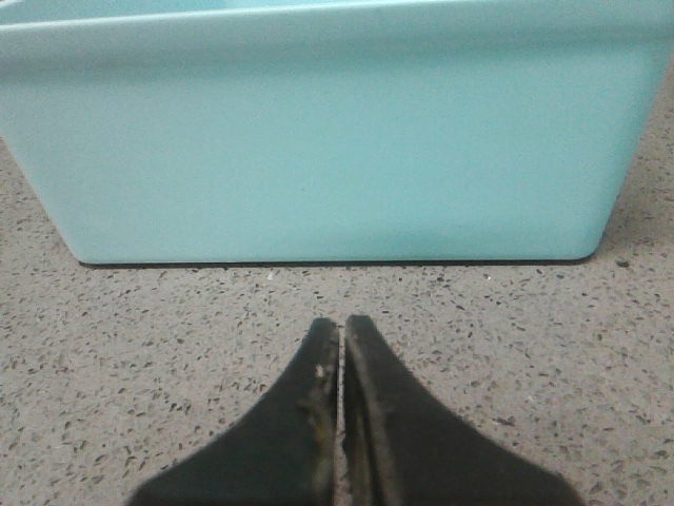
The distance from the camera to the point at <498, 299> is 19.9 cm.
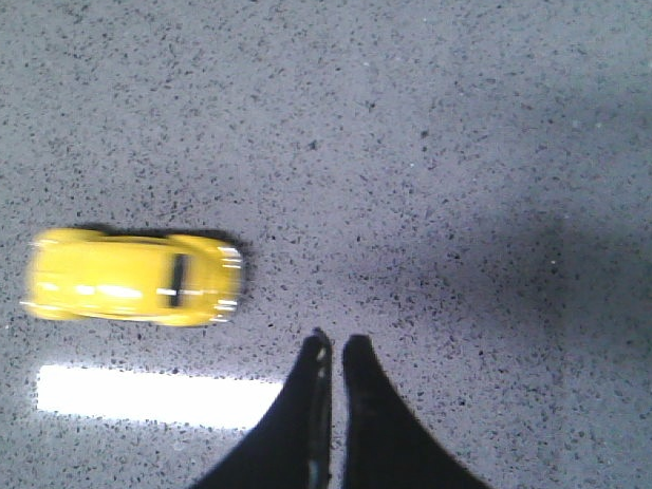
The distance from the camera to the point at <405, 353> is 26.5 cm.
